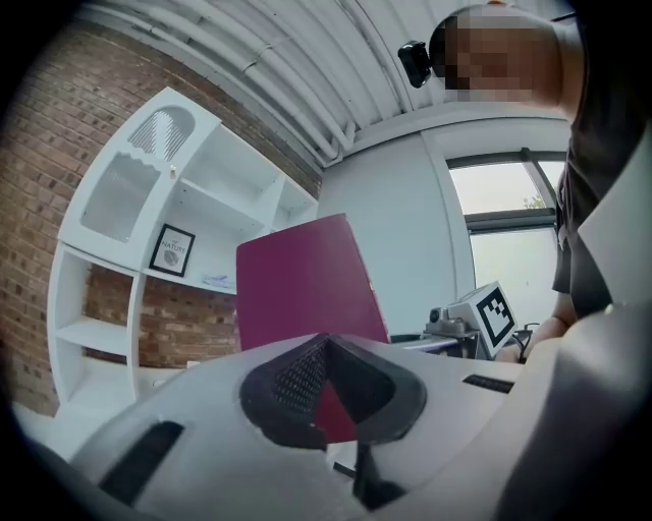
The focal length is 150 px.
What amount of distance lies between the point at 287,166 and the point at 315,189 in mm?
374

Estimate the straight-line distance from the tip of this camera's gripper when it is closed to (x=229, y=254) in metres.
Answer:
0.794

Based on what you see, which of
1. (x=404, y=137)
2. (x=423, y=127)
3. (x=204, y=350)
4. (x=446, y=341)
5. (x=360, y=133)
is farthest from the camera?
(x=360, y=133)

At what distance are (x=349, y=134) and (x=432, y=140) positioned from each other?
71.1 cm

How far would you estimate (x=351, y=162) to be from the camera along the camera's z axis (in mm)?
1388

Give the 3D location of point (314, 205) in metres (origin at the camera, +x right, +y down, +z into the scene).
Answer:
(-0.075, -0.348, 0.970)

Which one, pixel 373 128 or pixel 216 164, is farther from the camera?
pixel 373 128

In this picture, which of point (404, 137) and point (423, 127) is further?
point (404, 137)

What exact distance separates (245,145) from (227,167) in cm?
20.5

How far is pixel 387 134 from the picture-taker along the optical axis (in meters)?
1.096

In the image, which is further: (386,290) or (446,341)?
(386,290)

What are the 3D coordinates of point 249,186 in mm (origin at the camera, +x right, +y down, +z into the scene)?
(-460, -430, 819)

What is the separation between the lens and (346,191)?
51.17 inches

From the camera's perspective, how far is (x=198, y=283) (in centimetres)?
43.7

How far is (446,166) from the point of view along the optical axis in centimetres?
81.2

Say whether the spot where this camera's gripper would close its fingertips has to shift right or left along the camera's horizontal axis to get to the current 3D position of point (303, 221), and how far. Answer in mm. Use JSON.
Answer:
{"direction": "left", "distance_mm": 155}

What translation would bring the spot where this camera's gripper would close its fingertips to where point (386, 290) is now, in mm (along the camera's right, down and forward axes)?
(352, 138, 757)

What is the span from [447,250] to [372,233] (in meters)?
0.488

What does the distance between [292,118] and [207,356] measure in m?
1.719

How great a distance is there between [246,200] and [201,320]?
697 millimetres

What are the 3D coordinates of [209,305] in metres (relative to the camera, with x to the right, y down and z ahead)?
(-0.607, 0.249, 0.673)

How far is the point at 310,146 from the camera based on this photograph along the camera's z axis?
1162 mm

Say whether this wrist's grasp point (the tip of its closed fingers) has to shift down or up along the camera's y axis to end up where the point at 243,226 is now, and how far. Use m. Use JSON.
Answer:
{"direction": "up", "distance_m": 0.210}

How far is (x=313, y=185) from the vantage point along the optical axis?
143.8 centimetres

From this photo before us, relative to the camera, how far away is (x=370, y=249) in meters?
1.007

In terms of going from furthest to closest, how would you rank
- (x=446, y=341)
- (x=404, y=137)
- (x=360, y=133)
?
(x=360, y=133) → (x=404, y=137) → (x=446, y=341)

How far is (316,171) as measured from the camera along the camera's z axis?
151.4 cm
